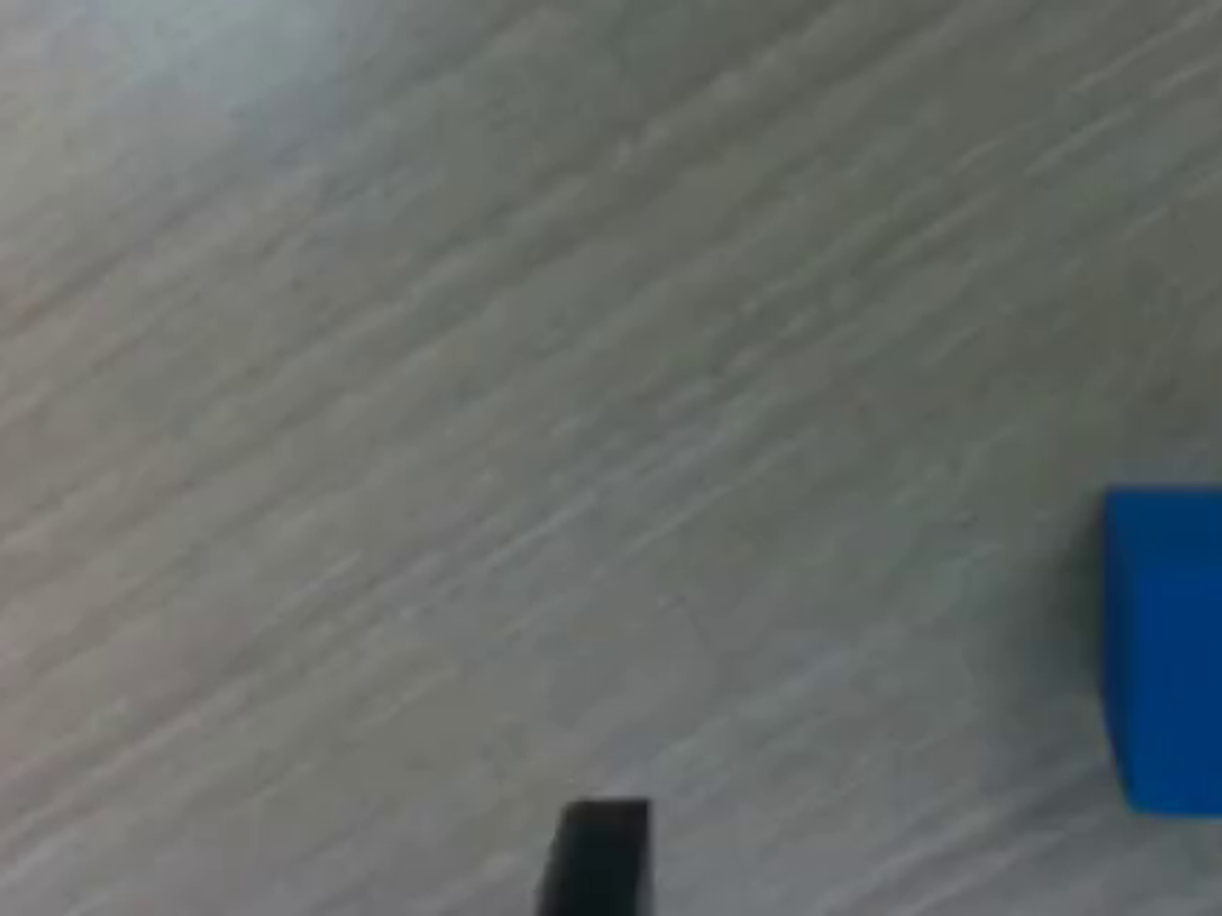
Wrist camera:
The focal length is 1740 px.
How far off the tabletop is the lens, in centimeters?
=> 18.5
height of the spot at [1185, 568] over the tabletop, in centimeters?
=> 2.4
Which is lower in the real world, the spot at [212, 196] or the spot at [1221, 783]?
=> spot at [212, 196]
